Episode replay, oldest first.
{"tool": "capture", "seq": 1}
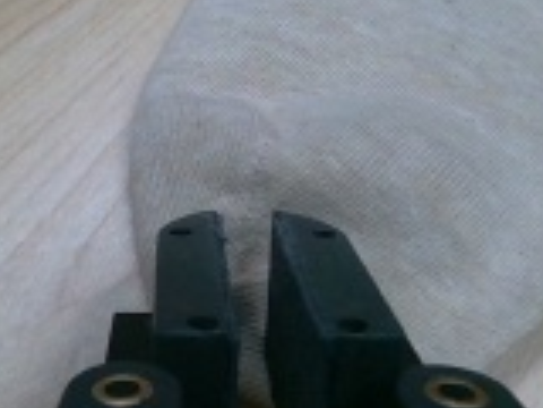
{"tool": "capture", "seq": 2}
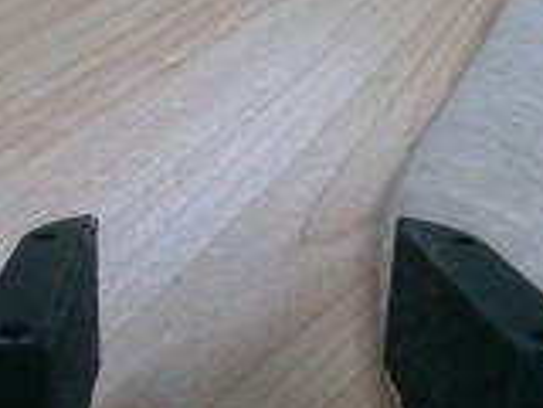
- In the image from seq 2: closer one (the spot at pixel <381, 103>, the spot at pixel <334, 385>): The spot at pixel <334, 385>.
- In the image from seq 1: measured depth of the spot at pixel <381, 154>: 0.11 m.
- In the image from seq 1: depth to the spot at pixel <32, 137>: 0.13 m.
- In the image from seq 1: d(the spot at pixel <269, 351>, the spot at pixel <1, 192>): 0.06 m.
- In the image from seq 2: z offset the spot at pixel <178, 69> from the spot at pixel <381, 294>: 0.02 m.
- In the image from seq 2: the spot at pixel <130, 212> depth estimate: 0.14 m.
